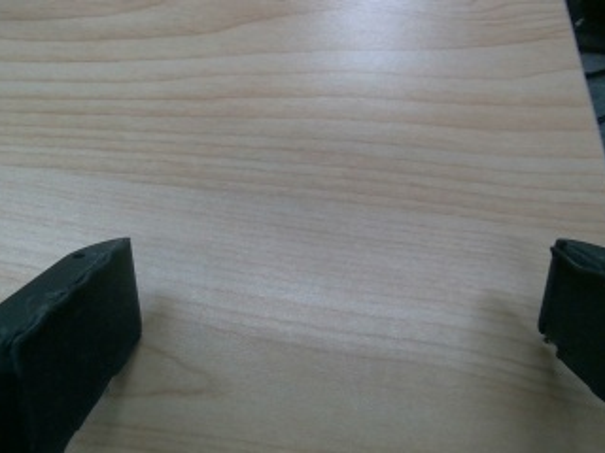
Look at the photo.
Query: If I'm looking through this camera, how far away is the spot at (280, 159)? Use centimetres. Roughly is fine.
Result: 12
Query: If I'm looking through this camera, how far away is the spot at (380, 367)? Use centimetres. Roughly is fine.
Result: 10
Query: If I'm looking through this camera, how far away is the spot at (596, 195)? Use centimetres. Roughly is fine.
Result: 12
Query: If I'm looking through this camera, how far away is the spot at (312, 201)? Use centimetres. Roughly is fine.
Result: 12
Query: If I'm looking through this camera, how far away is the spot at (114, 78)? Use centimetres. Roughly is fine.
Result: 14
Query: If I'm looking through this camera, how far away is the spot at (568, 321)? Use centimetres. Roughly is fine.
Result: 8
